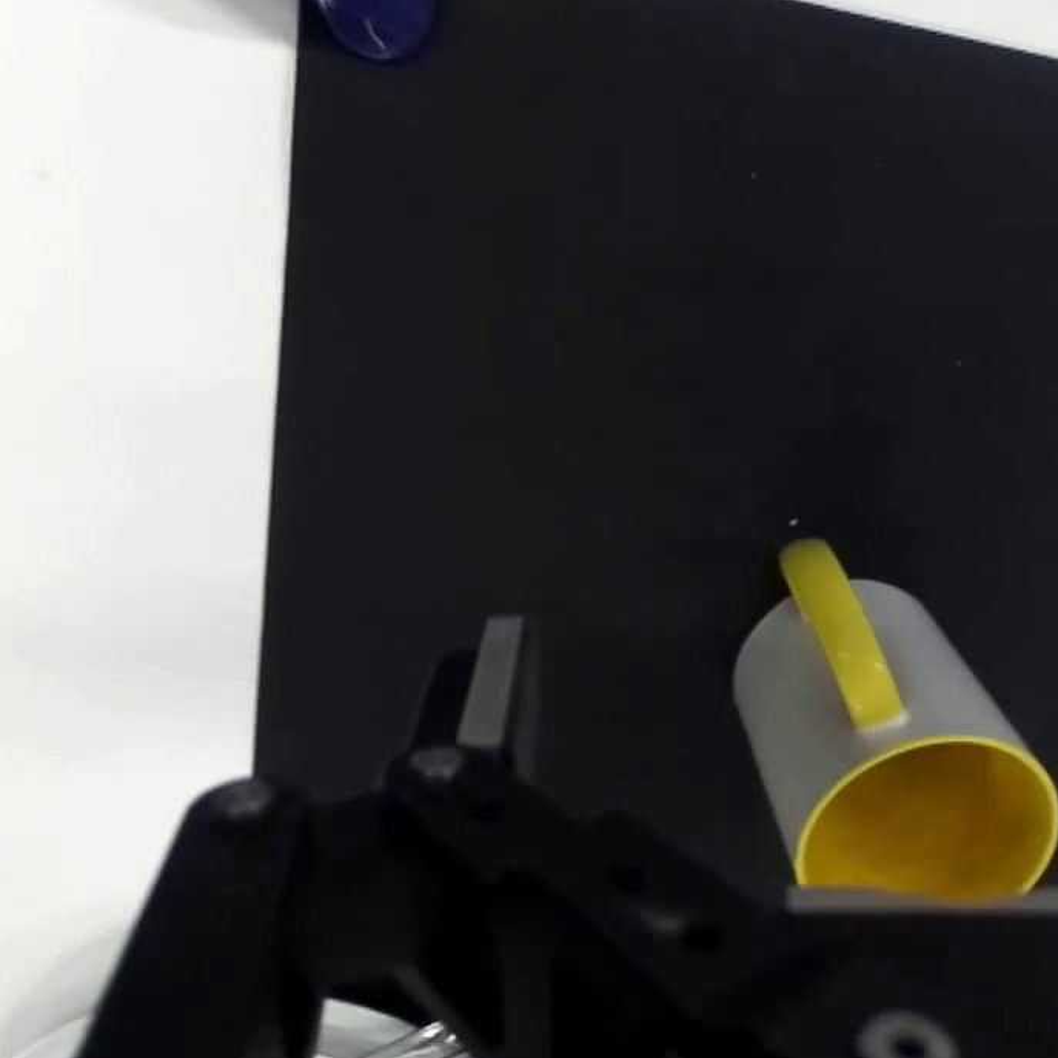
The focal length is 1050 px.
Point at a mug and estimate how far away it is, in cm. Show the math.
Location: (860, 687)
Endpoints: (775, 815), (970, 671)
Apparent span = sqrt((970 - 775)^2 + (815 - 671)^2) = 242 px
Real span ≈ 7.7 cm
Depth = focal length * real span / apparent span = 1050 * 7.7 / 242 = 33.4 cm
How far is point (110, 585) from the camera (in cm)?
36.2
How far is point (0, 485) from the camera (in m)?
0.342
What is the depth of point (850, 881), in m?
0.356
